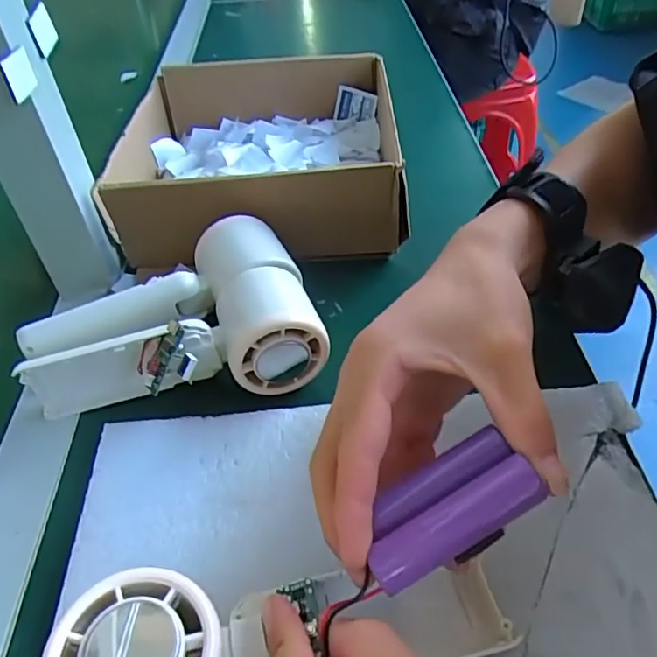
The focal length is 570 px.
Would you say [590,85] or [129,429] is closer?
[129,429]

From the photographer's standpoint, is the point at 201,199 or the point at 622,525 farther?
the point at 201,199

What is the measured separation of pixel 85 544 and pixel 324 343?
15.4cm

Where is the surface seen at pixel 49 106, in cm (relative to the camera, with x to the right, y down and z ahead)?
(-16.3, -13.0, 33.4)

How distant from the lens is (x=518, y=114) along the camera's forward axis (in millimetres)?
1411

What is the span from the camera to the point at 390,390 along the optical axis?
0.699 ft

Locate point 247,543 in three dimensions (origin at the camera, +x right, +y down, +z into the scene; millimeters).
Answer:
(-37, 98, 260)

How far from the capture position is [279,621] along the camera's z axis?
0.649 feet

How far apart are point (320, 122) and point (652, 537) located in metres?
0.42

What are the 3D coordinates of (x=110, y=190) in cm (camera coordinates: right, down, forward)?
(-14.1, -8.9, 37.0)

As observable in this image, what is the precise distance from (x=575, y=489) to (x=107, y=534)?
223 millimetres

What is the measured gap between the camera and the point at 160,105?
52.6 cm

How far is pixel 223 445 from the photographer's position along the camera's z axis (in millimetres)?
303

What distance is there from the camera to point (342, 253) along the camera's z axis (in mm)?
415

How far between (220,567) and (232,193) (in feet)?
0.75

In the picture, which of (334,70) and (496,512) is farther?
(334,70)

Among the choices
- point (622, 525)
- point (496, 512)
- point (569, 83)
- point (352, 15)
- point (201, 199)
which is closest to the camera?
point (496, 512)

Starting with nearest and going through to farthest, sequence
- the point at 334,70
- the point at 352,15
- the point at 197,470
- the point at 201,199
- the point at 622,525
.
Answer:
the point at 622,525 < the point at 197,470 < the point at 201,199 < the point at 334,70 < the point at 352,15

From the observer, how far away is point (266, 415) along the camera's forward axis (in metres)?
0.31

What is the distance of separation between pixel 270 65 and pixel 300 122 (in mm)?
54

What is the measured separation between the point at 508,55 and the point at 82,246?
3.741ft

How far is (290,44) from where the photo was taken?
1062mm

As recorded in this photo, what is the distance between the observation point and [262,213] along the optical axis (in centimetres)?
39.1
